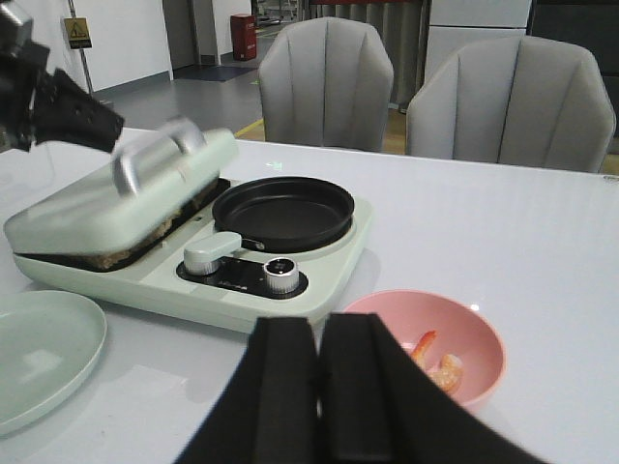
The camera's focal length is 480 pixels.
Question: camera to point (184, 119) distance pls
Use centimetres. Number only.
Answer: 54.3

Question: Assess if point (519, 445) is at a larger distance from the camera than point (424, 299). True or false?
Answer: false

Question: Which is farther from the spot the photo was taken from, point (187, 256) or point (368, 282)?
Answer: point (368, 282)

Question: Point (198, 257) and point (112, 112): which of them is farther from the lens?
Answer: point (112, 112)

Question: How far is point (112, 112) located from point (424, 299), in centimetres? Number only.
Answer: 35.8

